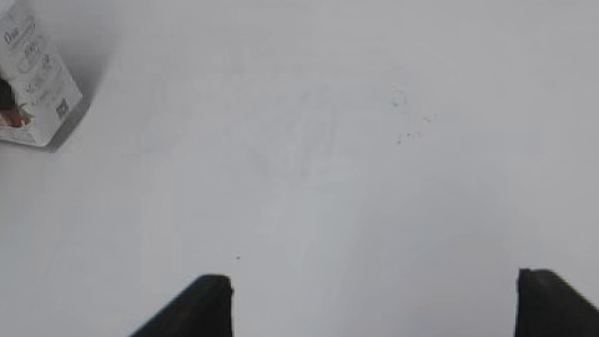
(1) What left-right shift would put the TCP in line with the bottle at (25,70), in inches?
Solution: left: 8.7 inches
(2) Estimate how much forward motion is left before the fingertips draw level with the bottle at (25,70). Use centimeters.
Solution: roughly 30.2 centimeters
